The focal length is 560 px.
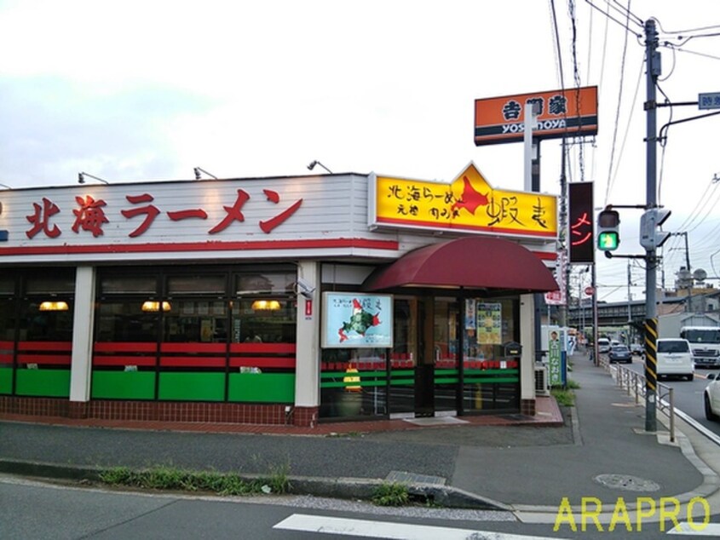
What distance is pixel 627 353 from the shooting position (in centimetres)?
4648

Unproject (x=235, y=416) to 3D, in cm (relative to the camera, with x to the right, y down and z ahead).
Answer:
(-244, 289, 1092)

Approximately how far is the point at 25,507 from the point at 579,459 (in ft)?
24.9

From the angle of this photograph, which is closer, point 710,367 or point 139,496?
point 139,496

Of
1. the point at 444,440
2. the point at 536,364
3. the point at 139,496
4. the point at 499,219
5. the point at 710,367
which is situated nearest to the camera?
the point at 139,496

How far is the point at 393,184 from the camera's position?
10.7 metres

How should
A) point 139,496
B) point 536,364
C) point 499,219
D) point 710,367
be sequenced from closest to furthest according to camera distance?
point 139,496 < point 499,219 < point 536,364 < point 710,367

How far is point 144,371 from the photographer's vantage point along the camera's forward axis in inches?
449

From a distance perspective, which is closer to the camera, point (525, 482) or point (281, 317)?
point (525, 482)

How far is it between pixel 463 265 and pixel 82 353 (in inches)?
315

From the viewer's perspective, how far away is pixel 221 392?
11026 millimetres

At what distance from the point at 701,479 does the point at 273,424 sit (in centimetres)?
711

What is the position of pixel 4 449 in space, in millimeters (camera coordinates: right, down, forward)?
(-5575, 2814, 8731)

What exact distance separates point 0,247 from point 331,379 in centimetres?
777

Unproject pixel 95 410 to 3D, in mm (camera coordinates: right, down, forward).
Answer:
(-5505, 2929, 11559)

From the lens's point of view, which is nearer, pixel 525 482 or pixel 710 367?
pixel 525 482

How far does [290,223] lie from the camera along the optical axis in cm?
1080

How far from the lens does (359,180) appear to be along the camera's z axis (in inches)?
422

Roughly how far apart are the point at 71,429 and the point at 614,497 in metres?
9.30

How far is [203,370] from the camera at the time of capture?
11.2 metres

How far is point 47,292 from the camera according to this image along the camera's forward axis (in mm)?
12161

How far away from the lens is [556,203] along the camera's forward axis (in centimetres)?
1186

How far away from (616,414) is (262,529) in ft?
36.2
